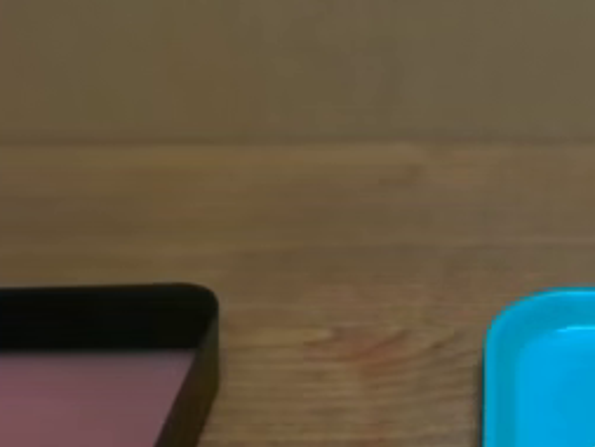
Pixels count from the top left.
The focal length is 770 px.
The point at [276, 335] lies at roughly 16.1 in from the camera.
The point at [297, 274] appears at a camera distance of 18.2 in.
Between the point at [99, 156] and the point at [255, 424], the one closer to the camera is the point at [255, 424].
